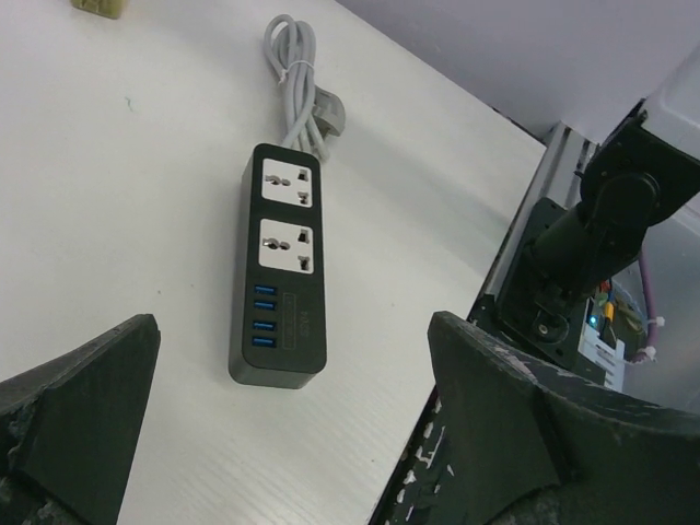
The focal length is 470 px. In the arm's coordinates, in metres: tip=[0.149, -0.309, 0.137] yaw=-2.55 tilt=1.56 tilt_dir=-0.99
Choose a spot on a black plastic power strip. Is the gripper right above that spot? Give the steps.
Black plastic power strip: pixel (277, 360)
Where the gripper would land: (214, 447)
Error right in the image ≈ 0.023 m
Error up in the image ≈ 0.038 m
Image right, in the arm's axes = (cos(yaw), sin(yaw)) = (cos(-2.55), sin(-2.55)) = (-0.830, -0.558)
Image up, in the arm's axes = (-sin(yaw), cos(yaw)) = (0.558, -0.830)
Move = error right · image right + error up · image up = 0.023 · (-0.830, -0.558) + 0.038 · (0.558, -0.830) = (0.002, -0.044) m
Target = tip + move = (0.149, -0.309) + (0.002, -0.044) = (0.151, -0.353) m
Length of the move = √(0.002² + (-0.044)²) = 0.044 m
Lined up (within 0.02 m)? 0.044 ≥ 0.02, so no
